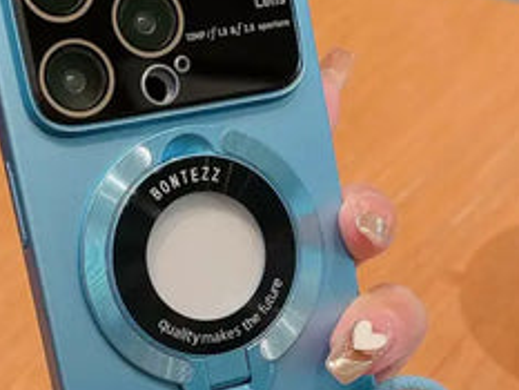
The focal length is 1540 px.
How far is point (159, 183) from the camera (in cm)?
34.9
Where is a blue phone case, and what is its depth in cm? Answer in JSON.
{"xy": [119, 384], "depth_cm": 34.5}
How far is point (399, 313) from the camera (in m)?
0.361
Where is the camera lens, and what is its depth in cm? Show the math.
Position in the image: (76, 79)
Edges: (59, 43), (94, 112)
Size in pixels = sqrt((94 - 59)**2 + (112 - 43)**2) = 77 px
Real size ~ 1.8 cm
Distance = focal length * real size / size in pixels = 1540 * 1.8 / 77 = 36.0 cm
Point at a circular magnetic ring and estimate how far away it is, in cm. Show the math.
Position in the image: (143, 228)
Edges: (201, 154), (203, 355)
Size in pixels = sqrt((203 - 201)**2 + (355 - 154)**2) = 201 px
Real size ~ 4.6 cm
Distance = focal length * real size / size in pixels = 1540 * 4.6 / 201 = 35.2 cm
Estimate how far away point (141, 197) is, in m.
0.348
